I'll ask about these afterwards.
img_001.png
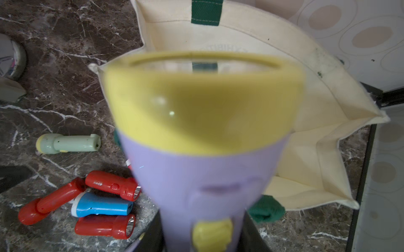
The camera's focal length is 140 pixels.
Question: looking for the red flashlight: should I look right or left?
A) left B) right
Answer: A) left

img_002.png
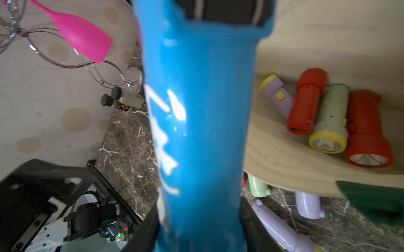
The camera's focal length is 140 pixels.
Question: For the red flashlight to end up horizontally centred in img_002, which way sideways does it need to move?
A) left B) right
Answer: A) left

